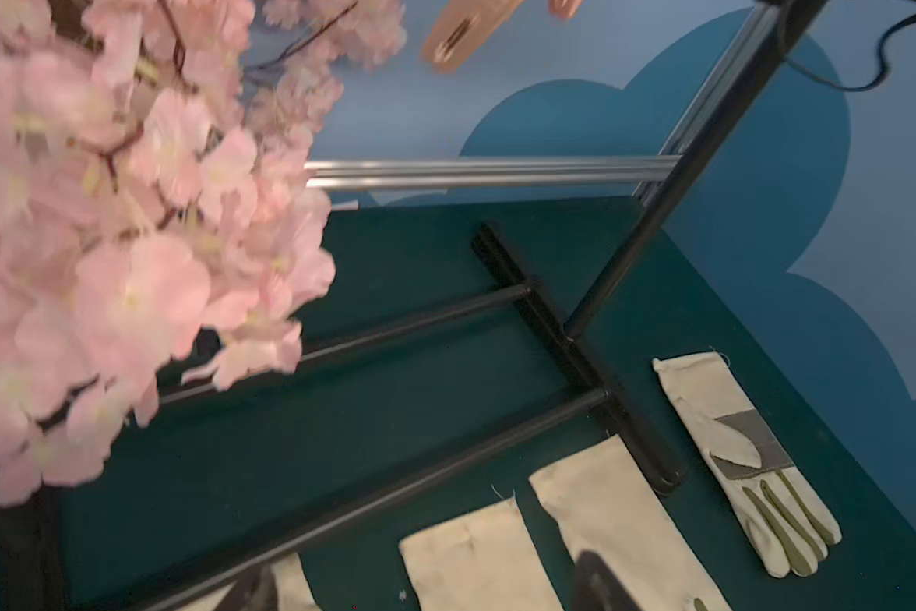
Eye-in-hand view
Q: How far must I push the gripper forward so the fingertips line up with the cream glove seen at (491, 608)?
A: It's 214 mm.
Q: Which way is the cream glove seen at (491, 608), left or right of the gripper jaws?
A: It's right for the cream glove seen at (491, 608).
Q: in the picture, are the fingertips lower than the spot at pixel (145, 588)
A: No.
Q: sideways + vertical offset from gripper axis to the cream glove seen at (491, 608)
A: Move 59 mm right and 352 mm down.
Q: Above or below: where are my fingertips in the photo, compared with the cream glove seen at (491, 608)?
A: The fingertips appear above the cream glove seen at (491, 608) in the photo.
